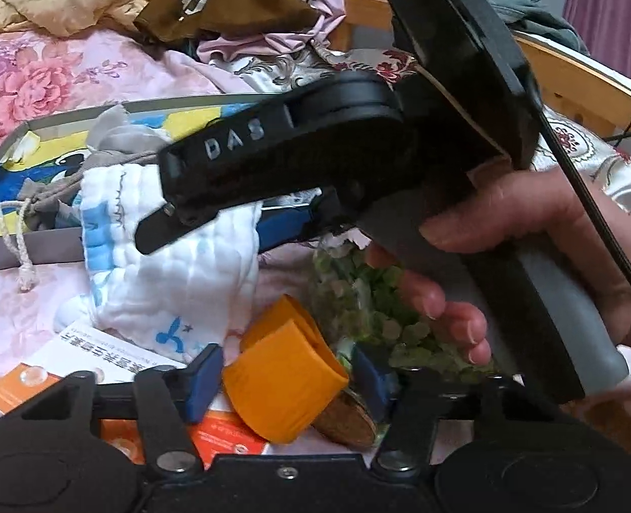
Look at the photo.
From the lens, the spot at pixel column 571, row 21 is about one hundred seventy-seven centimetres away.
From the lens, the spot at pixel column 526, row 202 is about eleven centimetres away.
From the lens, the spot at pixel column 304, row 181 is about thirteen centimetres away.
